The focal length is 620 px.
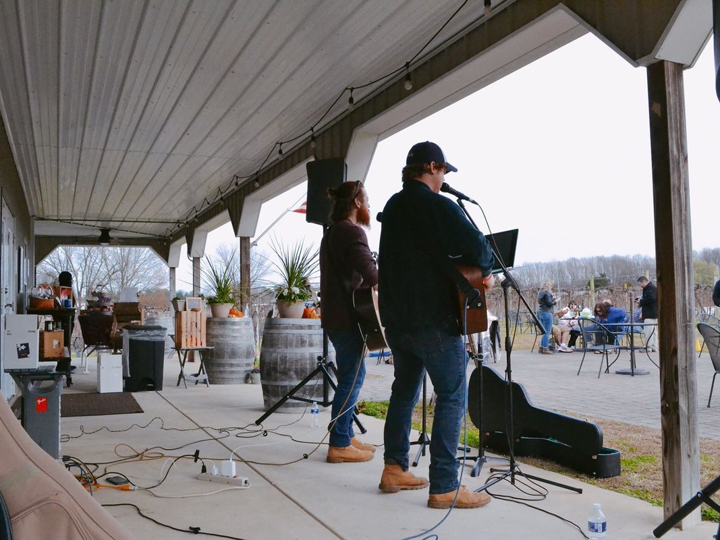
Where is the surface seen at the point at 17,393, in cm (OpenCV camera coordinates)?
(-374, 135, 686)

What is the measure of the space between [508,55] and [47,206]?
11097mm

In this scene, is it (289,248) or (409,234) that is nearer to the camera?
(409,234)

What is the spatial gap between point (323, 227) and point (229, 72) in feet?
5.06

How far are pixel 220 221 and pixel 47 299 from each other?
469 centimetres

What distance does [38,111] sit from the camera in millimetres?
6456

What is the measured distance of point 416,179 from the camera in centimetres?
278

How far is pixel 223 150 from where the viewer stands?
791 centimetres

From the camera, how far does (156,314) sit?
64.5 ft

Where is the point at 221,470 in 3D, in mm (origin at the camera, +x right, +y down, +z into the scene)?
(-712, 1034, 3217)

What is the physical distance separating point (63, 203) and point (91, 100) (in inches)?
270

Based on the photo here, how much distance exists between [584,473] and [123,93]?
5.05 m

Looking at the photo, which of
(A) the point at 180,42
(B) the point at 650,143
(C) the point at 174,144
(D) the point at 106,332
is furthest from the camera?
(D) the point at 106,332

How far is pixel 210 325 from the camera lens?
7337 mm

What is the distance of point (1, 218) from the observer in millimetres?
6658

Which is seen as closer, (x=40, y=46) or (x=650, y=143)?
(x=650, y=143)

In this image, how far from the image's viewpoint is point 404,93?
17.3ft

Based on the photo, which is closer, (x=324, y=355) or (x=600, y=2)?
(x=600, y=2)

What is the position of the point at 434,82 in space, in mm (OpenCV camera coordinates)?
(573, -1448, 4795)

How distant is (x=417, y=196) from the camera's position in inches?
105

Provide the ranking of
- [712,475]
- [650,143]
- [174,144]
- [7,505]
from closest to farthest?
[7,505]
[650,143]
[712,475]
[174,144]

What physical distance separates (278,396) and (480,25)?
3.21 meters

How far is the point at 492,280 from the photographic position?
2.67 m
